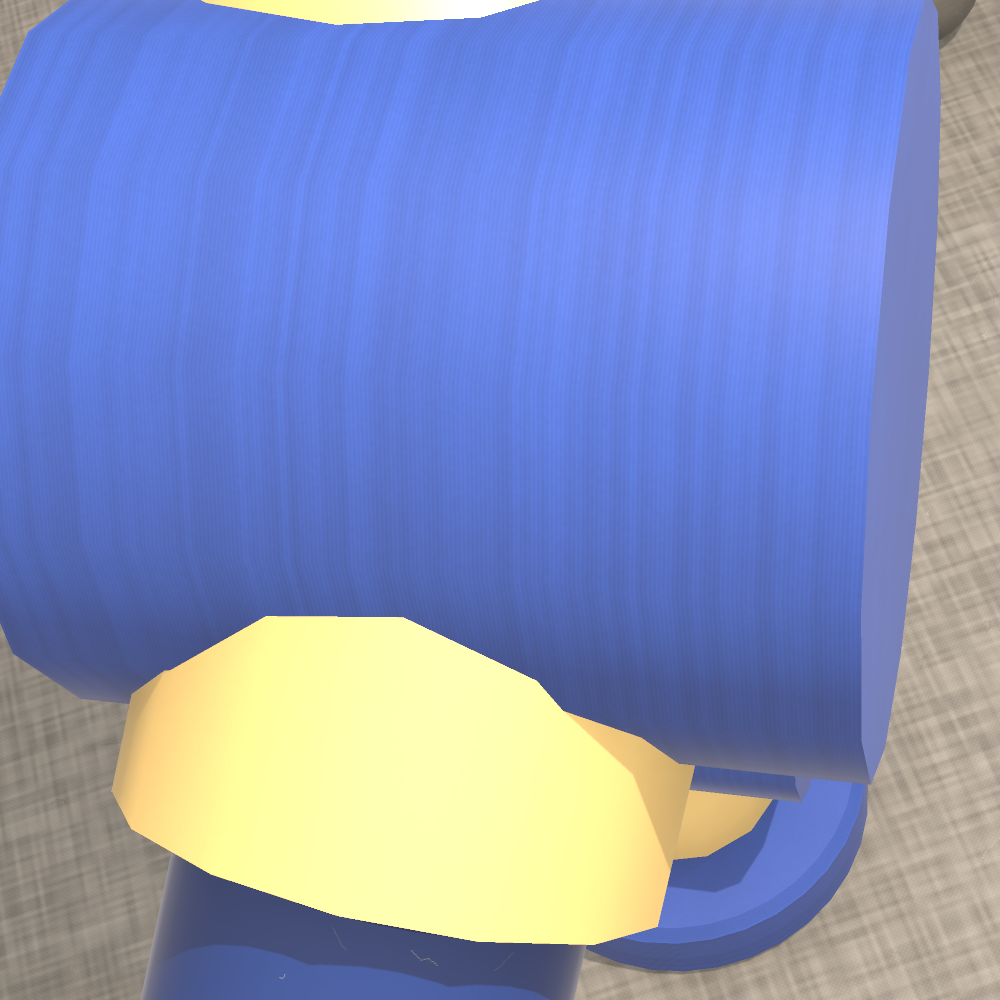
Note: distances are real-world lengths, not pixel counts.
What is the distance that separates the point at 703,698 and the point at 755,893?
488mm

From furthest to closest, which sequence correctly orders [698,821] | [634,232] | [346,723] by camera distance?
[698,821] → [346,723] → [634,232]

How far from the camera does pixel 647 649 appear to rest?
25.5 cm

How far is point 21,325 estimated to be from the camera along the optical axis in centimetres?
26.0

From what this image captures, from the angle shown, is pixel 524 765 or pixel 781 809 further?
pixel 781 809

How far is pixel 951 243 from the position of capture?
0.91 metres

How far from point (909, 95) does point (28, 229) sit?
108mm

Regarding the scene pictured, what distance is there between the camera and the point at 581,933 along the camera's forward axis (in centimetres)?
27.5

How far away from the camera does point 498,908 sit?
267 millimetres

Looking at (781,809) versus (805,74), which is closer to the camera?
(805,74)

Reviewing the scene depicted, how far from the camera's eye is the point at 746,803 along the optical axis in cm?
72.4

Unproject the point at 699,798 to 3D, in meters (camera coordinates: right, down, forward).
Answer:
(0.066, 0.099, 0.703)

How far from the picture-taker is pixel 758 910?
728 mm

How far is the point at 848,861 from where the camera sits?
754mm

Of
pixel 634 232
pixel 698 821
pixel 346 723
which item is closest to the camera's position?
pixel 634 232

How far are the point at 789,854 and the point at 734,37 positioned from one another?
0.52 m

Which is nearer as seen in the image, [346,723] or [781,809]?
[346,723]

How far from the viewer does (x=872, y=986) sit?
0.74 m

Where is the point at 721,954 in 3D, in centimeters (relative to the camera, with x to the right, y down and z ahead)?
(7.7, 15.8, 74.1)

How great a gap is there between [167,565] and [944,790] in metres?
0.56

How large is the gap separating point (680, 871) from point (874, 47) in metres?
0.52

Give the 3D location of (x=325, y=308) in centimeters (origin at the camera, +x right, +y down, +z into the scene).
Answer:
(-2.1, -2.3, 25.1)

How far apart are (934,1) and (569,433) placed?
73.6 centimetres
